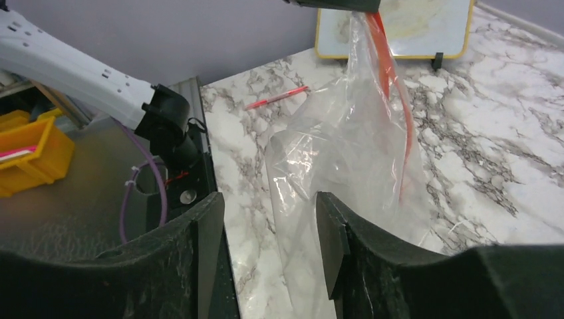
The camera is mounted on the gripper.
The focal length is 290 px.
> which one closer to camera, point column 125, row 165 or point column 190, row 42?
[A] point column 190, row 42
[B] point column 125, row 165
[B] point column 125, row 165
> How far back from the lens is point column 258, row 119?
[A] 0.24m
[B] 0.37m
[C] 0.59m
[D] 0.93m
[C] 0.59m
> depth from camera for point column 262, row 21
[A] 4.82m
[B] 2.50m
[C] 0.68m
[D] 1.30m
[C] 0.68m
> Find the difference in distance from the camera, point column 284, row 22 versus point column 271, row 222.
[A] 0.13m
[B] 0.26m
[B] 0.26m
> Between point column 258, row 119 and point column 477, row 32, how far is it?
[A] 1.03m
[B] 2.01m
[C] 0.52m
[C] 0.52m
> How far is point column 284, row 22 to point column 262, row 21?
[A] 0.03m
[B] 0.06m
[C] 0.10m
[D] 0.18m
[B] 0.06m
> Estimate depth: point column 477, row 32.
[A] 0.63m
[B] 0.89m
[A] 0.63m
